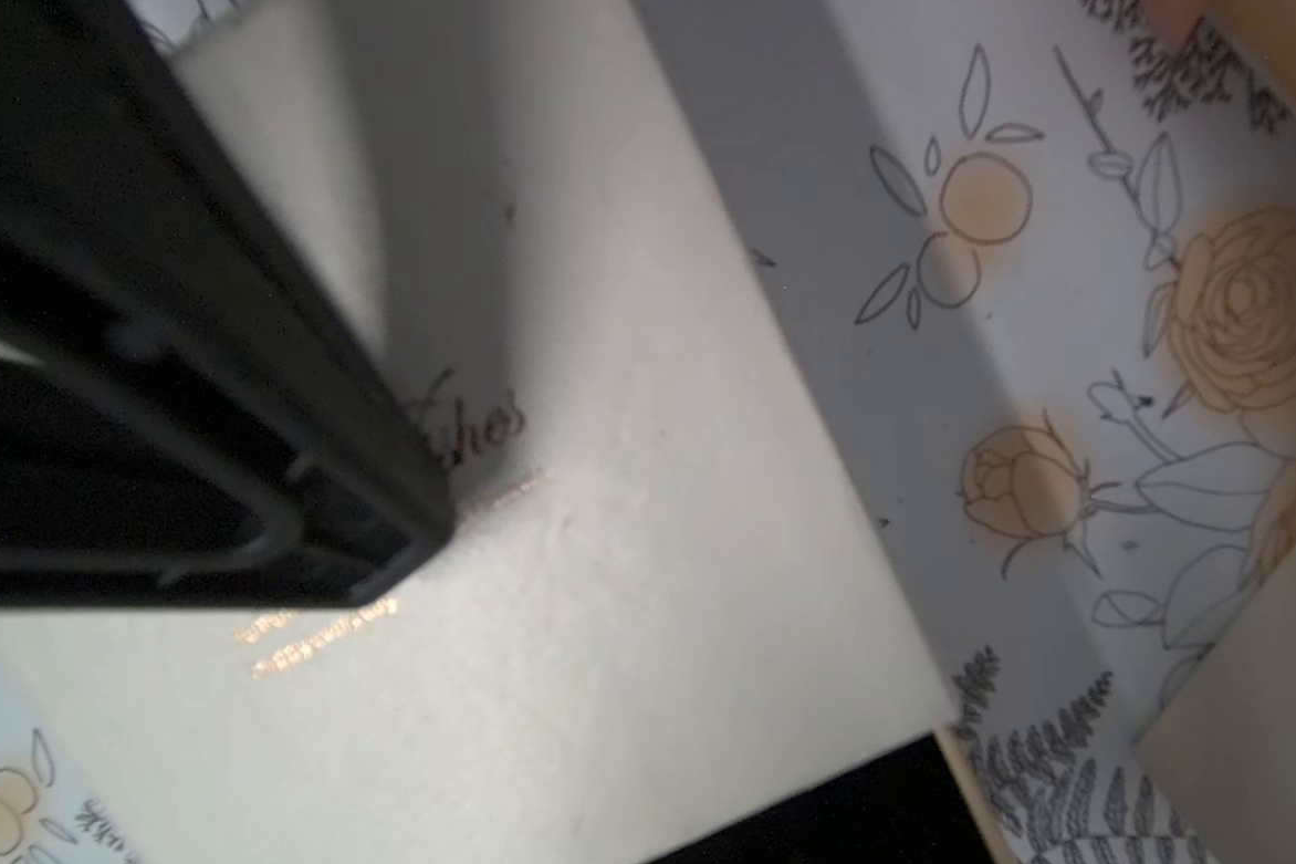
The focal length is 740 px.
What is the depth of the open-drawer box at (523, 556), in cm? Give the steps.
Real size ≈ 9.1 cm
Edge pixels: (80, 761), (820, 419)
Size in the image = √((820 - 80)² + (761 - 419)²) = 815 px
Depth = focal length × real size / size in the image = 740 × 9.1 / 815 = 8.3 cm
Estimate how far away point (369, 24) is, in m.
0.070
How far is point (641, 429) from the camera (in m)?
0.076
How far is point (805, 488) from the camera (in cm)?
7.7
